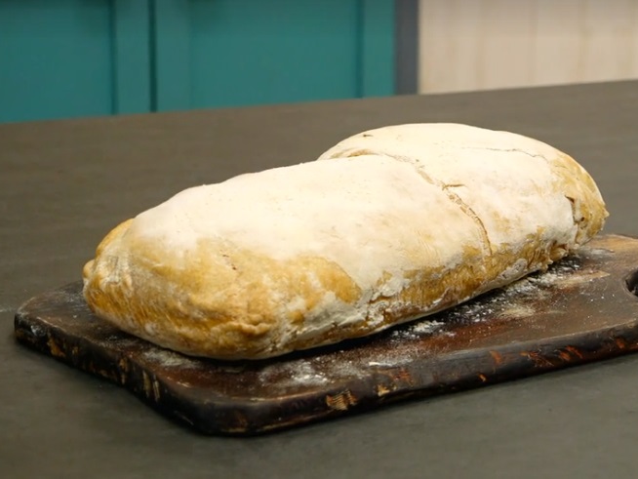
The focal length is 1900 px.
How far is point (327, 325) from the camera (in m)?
1.139
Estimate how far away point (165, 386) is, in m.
1.099
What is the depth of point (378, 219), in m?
1.179
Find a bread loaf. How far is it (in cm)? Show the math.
Position in the image: (340, 241)
Opposite edges: (87, 299), (594, 186)
Size in pixels = sqrt((594 - 87)^2 + (299 - 186)^2) = 519 px
Physical size ≈ 32.0 cm
Depth = focal length * physical size / size in pixels = 1900 * 32.0 / 519 = 117.1 cm
